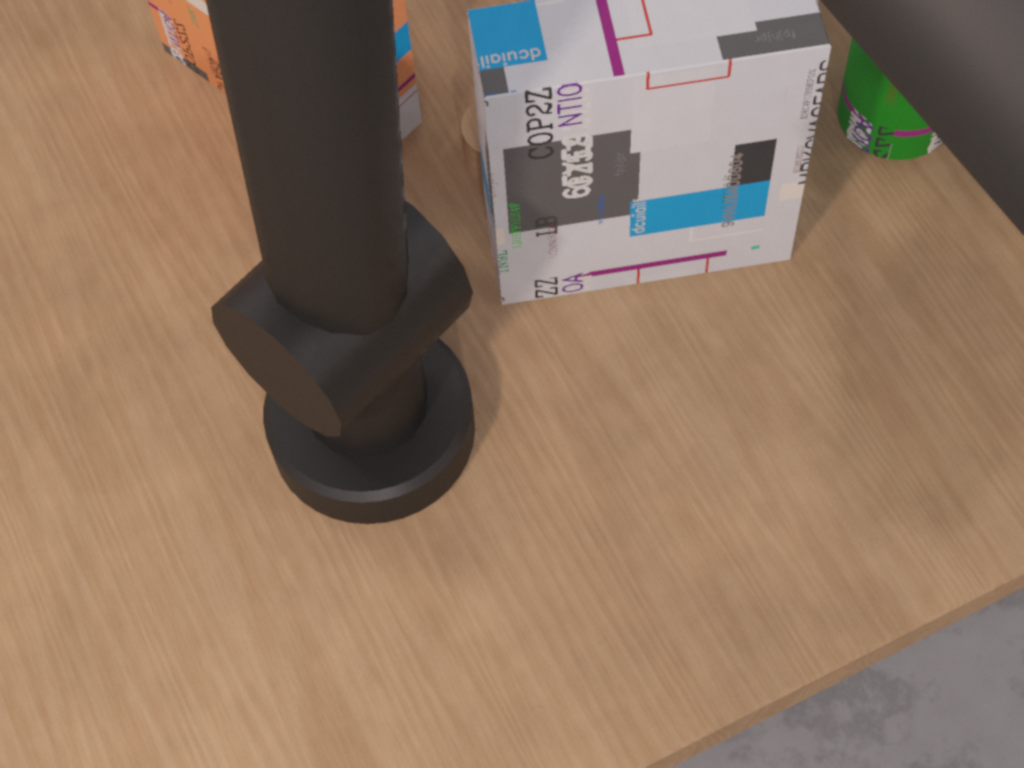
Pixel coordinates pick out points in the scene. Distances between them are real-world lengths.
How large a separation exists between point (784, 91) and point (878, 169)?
181 millimetres

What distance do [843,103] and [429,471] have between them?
12.77 inches

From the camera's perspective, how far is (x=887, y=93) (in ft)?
3.007

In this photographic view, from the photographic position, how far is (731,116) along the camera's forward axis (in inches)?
32.15

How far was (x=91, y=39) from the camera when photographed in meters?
1.036

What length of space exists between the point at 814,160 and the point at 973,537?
242mm

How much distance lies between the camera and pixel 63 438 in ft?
2.973

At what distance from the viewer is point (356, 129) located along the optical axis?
60.9 centimetres

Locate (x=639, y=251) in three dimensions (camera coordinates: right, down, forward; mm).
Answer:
(68, -71, 909)

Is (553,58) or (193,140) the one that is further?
(193,140)

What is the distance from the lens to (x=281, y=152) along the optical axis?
61.5cm

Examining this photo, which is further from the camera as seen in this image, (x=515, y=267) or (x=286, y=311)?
(x=515, y=267)

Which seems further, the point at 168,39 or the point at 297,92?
the point at 168,39

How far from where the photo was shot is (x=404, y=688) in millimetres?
833

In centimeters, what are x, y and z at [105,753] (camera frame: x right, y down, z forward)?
(-19.7, 17.9, 82.3)

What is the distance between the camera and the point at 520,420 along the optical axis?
90.1 centimetres

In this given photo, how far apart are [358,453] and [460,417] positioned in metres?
0.055
